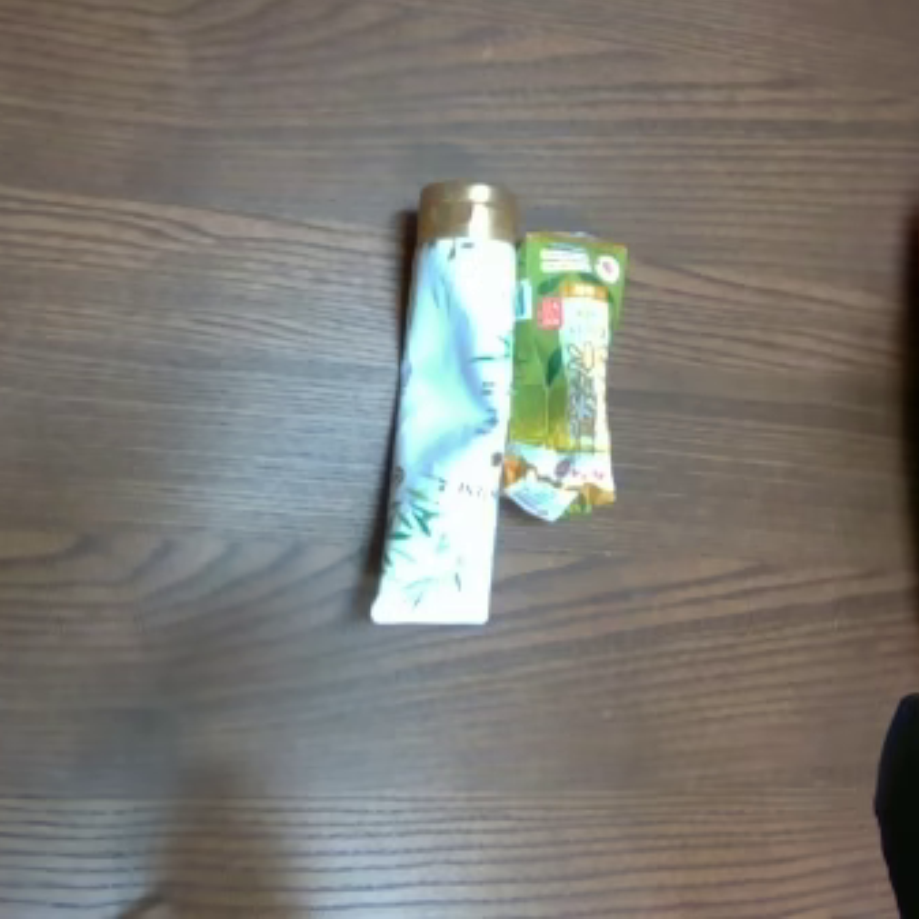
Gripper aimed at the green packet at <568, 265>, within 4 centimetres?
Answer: No
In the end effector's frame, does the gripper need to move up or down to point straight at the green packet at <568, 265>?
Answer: Down
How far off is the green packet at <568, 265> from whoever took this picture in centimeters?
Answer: Approx. 43.2 centimetres
